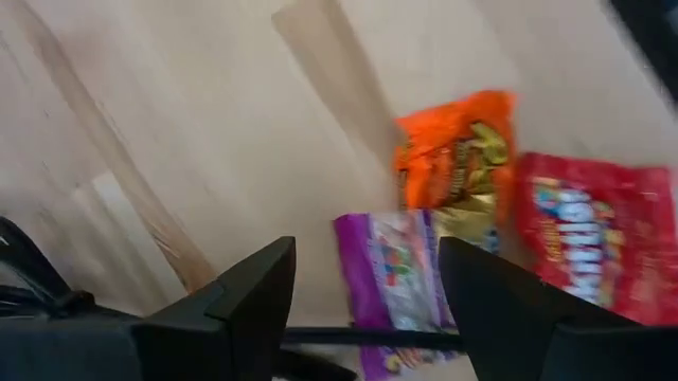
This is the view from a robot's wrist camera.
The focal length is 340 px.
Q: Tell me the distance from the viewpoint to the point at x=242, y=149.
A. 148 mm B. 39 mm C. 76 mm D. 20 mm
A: A
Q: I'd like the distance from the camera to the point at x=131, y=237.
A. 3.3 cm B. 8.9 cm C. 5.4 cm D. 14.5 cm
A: D
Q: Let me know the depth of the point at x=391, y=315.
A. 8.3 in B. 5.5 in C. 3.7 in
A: B
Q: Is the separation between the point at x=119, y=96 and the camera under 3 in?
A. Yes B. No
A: B
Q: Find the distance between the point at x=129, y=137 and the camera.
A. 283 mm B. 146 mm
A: B
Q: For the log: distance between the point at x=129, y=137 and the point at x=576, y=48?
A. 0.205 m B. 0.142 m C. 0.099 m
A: A
